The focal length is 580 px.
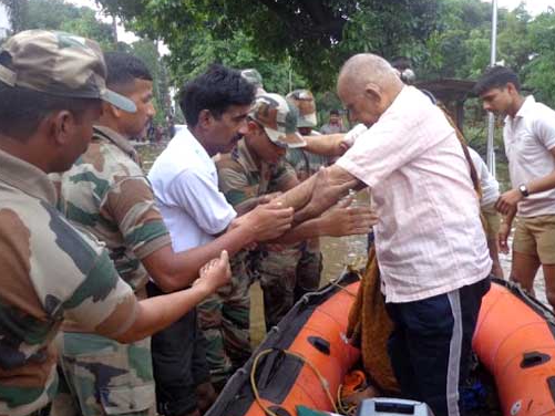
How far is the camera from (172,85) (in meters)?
28.3

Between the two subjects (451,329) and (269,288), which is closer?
(451,329)

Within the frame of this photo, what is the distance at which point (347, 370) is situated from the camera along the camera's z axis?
3245 millimetres

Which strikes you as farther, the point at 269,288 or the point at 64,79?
the point at 269,288

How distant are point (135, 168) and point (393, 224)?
1.00 metres

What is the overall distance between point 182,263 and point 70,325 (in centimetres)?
38

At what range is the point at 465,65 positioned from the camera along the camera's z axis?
24.4 m

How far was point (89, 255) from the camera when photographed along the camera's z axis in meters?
1.20

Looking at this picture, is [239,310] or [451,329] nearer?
[451,329]

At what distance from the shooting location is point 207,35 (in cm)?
1719

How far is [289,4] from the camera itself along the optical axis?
911 cm

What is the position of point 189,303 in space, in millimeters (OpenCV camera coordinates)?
(-235, 257, 1546)

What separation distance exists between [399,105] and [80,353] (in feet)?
4.56

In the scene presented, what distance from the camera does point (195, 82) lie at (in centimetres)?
253

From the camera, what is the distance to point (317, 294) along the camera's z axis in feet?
12.2

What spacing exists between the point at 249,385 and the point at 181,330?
462mm

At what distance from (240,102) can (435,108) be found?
810 mm

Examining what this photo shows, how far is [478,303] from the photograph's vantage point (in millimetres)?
2299

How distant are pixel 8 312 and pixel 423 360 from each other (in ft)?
5.27

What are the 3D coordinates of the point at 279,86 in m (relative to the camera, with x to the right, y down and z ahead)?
(0.07, -3.95, 18.82)

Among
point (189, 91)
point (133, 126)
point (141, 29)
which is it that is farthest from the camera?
point (141, 29)

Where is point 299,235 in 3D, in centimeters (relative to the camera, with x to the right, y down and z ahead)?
(10, 12, 255)

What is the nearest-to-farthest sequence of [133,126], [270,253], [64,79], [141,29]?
1. [64,79]
2. [133,126]
3. [270,253]
4. [141,29]
